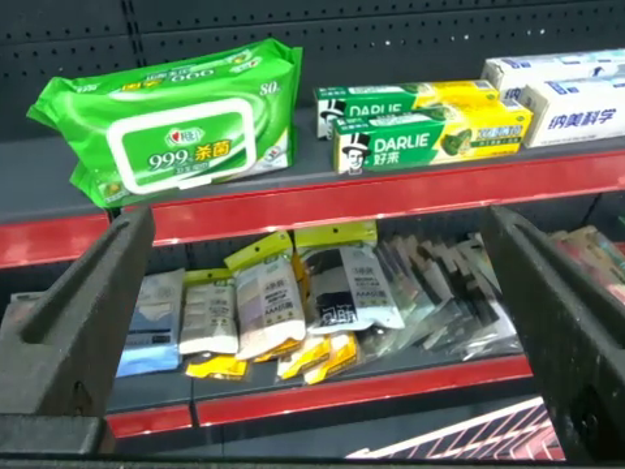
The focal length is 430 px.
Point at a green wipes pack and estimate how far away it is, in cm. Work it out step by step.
Pixel: (181, 124)
Edges: (70, 144), (293, 104)
Size in the image = √((293 − 70)² + (144 − 104)²) = 227 px
Actual size ≈ 18.8 cm
Depth = focal length × actual size / size in the image = 430 × 18.8 / 227 = 35.6 cm
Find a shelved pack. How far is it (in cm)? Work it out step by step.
Pixel: (586, 110)
Edges: (609, 78), (614, 136)
Size in the image = √((614 − 609)² + (136 − 78)²) = 58 px
Actual size ≈ 6.2 cm
Depth = focal length × actual size / size in the image = 430 × 6.2 / 58 = 46.0 cm
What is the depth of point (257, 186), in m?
0.408
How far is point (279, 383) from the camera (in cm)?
73.9
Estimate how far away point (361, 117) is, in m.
0.460
